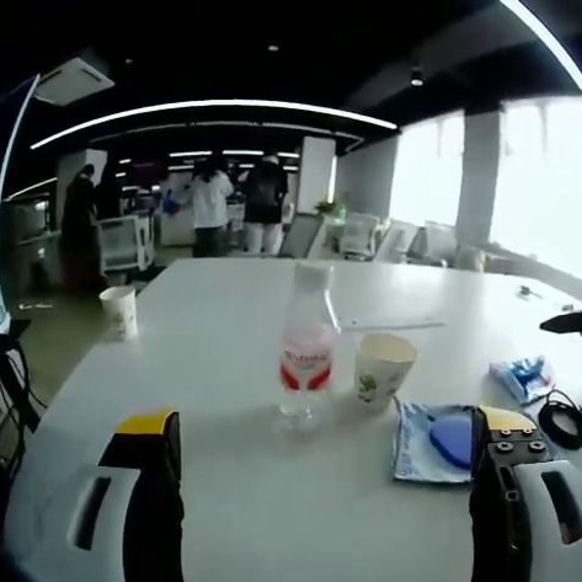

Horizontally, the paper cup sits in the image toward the right.
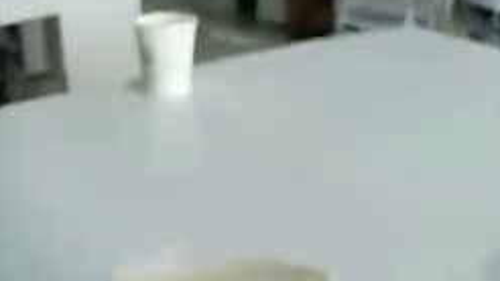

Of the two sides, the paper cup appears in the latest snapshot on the left.
